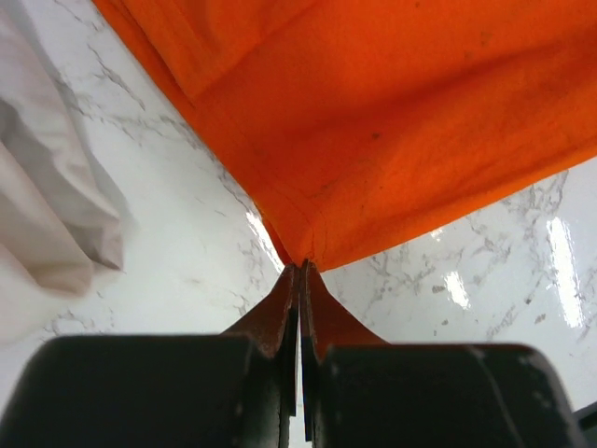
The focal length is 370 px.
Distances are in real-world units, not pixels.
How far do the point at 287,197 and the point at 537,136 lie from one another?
6.40 inches

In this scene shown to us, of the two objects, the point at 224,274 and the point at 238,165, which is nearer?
the point at 238,165

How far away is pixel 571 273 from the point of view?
286 mm

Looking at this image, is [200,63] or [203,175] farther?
[203,175]

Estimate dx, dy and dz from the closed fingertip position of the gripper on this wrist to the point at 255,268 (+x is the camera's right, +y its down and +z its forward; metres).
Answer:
(-0.030, 0.010, 0.091)

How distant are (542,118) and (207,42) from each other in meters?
0.201

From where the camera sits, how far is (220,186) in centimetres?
21.7

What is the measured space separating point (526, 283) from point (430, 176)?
133 mm

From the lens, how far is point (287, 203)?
0.727 feet

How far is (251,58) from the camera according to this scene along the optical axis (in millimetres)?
190

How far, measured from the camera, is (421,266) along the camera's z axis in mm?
261

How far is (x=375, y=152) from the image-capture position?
21.6 cm

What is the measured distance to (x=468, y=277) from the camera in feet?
0.890

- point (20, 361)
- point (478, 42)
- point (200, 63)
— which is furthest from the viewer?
point (20, 361)

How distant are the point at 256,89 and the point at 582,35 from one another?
192 millimetres

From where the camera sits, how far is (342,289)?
0.846ft

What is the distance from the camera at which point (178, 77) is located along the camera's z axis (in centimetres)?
17.9

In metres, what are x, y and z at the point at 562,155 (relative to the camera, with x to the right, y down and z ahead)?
(0.171, -0.046, 0.239)

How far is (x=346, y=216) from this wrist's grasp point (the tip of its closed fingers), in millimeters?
87

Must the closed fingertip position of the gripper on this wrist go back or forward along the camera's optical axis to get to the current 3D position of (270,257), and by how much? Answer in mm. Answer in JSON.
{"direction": "forward", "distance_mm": 90}

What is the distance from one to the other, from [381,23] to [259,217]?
0.129 metres

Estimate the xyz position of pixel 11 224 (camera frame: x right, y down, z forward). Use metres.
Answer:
(-0.119, 0.000, 0.148)

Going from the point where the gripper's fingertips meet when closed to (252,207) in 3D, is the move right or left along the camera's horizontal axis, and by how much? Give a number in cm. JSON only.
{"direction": "left", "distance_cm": 3.0}

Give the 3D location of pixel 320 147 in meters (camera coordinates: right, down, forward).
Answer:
(0.010, -0.046, 0.215)

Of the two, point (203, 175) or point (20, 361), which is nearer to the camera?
point (203, 175)

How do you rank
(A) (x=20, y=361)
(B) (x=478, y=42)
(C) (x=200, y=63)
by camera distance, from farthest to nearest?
(A) (x=20, y=361) > (B) (x=478, y=42) > (C) (x=200, y=63)

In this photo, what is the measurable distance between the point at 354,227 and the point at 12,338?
0.183 metres
